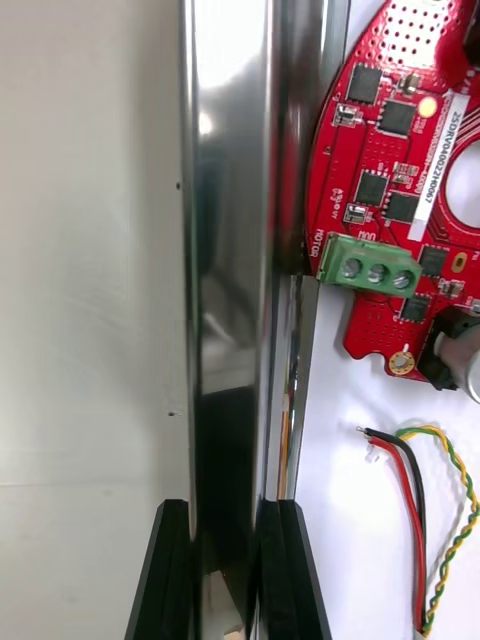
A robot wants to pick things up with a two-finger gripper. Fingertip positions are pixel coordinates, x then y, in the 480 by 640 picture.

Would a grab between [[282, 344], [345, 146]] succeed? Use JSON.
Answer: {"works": false, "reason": "slips"}

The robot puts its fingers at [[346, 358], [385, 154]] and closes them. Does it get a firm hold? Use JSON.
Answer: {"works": true}

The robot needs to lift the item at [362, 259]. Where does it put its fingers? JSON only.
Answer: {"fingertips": [[349, 328], [387, 197]]}

